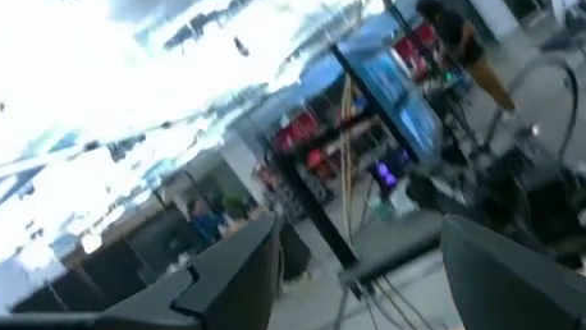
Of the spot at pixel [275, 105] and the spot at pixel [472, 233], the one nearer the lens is the spot at pixel [472, 233].
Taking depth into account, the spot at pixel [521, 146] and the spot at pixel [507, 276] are 484 mm apart.
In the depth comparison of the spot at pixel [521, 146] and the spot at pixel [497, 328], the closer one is the spot at pixel [497, 328].
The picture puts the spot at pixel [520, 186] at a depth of 473 mm.
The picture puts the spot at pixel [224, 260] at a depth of 78 mm.
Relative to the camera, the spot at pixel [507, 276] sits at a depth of 71 mm.
